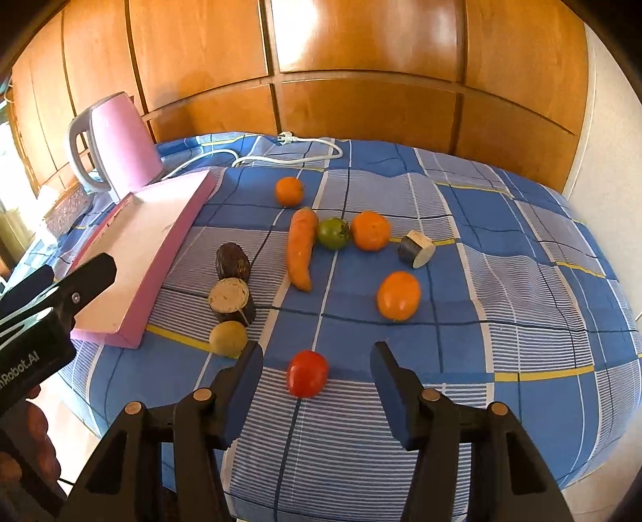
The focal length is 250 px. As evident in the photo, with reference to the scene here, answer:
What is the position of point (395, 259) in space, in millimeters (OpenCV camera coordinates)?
(78, -20, 232)

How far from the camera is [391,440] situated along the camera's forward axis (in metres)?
0.126

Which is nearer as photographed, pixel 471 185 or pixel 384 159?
pixel 471 185

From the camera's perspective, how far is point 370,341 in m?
0.175

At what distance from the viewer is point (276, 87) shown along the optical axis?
0.400 m

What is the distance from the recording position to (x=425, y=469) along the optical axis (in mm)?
44

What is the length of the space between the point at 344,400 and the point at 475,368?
0.098 metres

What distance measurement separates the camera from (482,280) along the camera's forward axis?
203mm

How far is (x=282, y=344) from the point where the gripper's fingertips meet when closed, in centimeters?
5.6

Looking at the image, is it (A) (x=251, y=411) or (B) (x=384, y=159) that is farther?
(B) (x=384, y=159)

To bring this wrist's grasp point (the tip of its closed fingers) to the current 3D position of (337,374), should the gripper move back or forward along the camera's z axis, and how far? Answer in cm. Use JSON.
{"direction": "forward", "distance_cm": 3.0}

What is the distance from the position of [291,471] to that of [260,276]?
0.548 feet

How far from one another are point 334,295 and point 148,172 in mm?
469

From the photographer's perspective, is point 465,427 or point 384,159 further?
point 384,159

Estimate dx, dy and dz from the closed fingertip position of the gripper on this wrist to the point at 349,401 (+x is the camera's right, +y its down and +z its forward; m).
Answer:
(0.021, 0.042, 0.017)

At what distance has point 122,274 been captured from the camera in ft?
0.784

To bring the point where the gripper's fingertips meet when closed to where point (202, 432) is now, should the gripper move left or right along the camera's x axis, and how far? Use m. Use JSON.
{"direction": "left", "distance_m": 0.034}

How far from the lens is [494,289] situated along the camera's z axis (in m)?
0.190

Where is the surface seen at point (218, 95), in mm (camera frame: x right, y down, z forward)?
(-220, -420, 414)

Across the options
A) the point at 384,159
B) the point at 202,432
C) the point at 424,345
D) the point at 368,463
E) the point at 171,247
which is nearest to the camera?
the point at 202,432

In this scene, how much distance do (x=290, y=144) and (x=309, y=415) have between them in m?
0.463

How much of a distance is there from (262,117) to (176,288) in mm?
437

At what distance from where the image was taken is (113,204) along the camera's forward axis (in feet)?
1.342

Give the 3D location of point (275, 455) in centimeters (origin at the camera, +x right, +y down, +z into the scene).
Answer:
(-2.5, 10.9, 12.5)

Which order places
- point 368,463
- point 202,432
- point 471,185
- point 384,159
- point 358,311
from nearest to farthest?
1. point 202,432
2. point 368,463
3. point 358,311
4. point 471,185
5. point 384,159

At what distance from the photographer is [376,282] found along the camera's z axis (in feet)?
0.702

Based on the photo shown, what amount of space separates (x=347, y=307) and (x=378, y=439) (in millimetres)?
105
